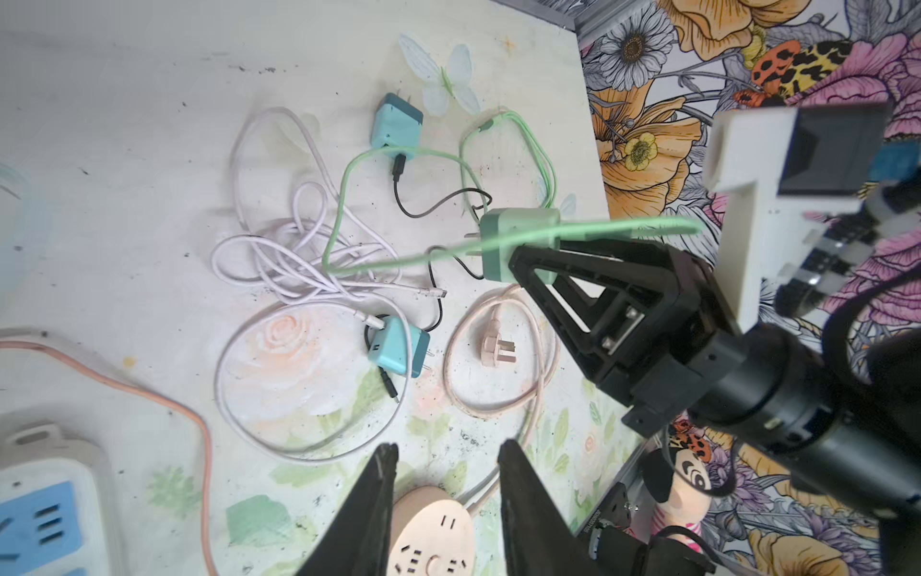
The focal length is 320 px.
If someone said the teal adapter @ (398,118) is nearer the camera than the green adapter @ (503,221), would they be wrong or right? Wrong.
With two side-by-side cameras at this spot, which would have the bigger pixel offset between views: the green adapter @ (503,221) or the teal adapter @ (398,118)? The green adapter.
